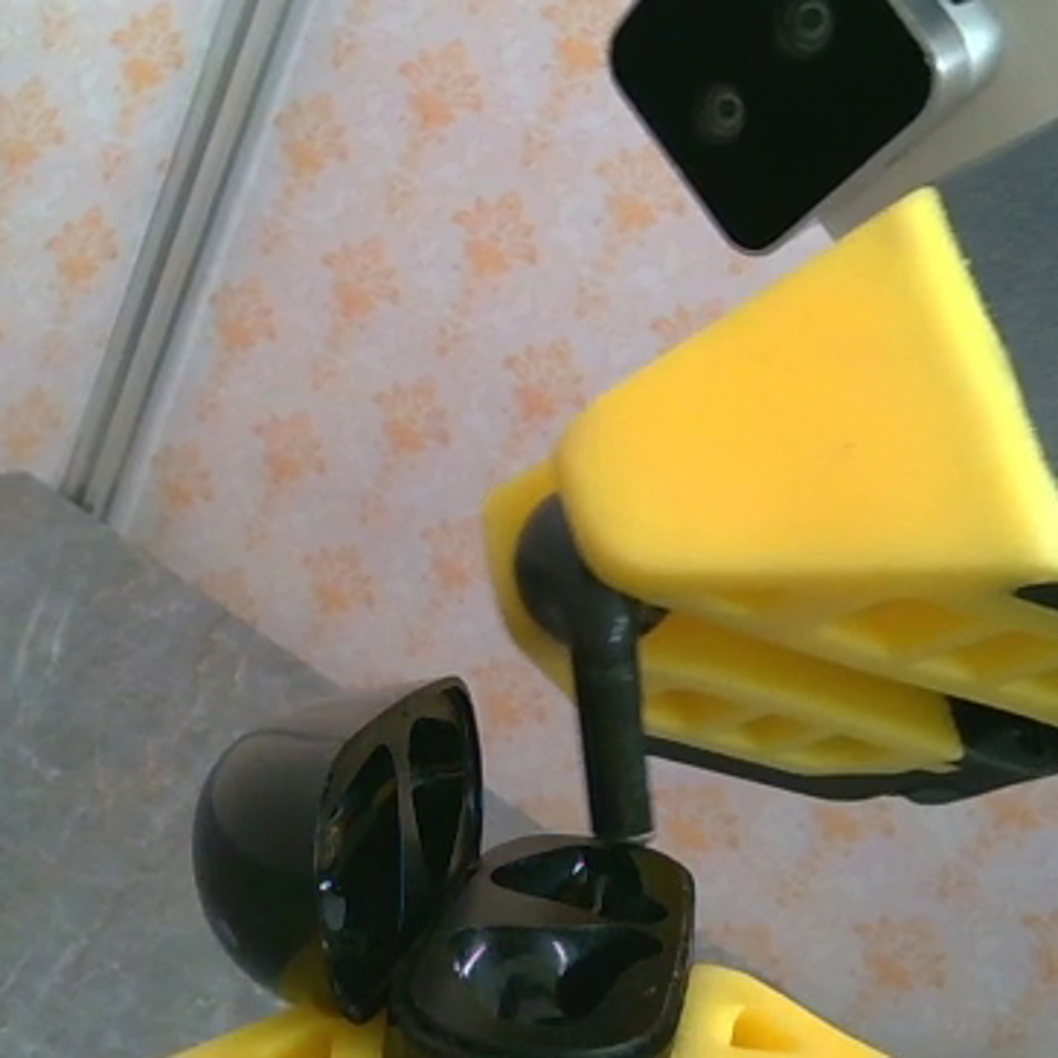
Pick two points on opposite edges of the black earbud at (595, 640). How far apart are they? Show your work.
Physical size: about 3.0 cm
Endpoints: (552, 497), (653, 828)
Size in pixels = sqrt((653 - 552)^2 + (828 - 497)^2) = 346 px
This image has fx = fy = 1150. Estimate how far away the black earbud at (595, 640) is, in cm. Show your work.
Distance from the camera = focal length * physical size / size in pixels = 1150 * 3.0 / 346 = 10.0 cm
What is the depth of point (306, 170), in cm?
72.8
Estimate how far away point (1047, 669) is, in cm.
10.6
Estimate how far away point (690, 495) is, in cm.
9.2
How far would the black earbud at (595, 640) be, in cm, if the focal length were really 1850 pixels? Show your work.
Distance from the camera = focal length * physical size / size in pixels = 1850 * 3.0 / 346 = 16.0 cm
